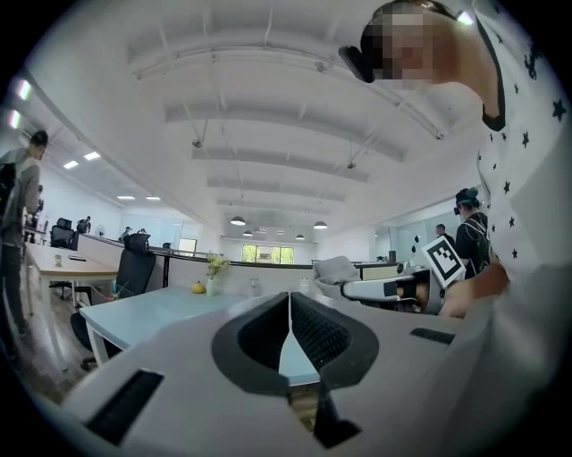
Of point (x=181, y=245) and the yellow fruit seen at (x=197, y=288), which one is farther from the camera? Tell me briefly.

Point (x=181, y=245) is more distant.

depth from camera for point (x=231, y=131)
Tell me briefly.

Looks like 2.67 metres.

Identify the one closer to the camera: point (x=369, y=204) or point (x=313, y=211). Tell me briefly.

point (x=369, y=204)

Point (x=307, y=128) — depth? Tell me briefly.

It's 2.41 metres away.

